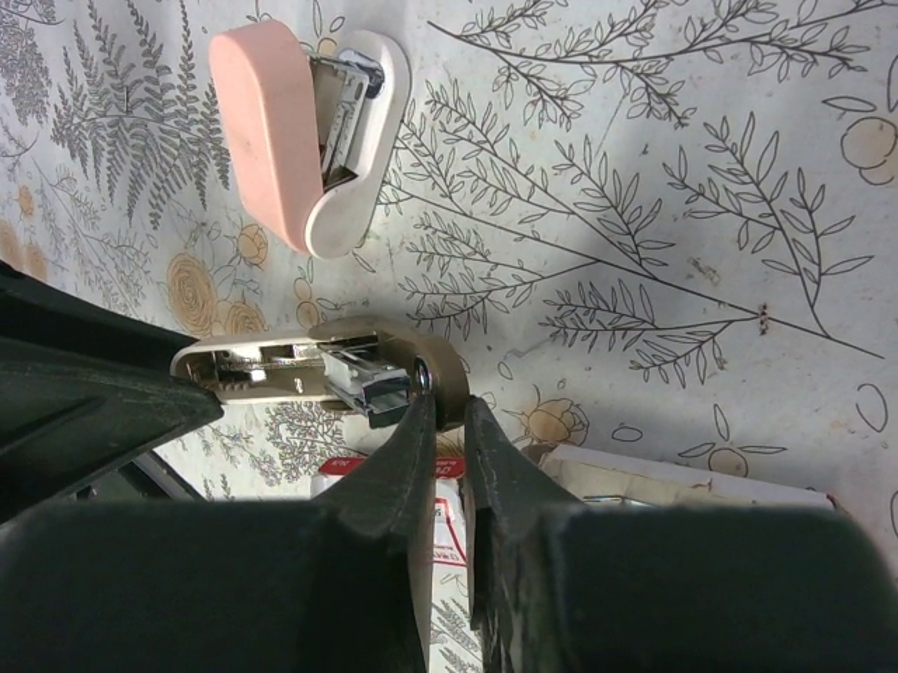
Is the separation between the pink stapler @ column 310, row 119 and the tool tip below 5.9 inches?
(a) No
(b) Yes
(b)
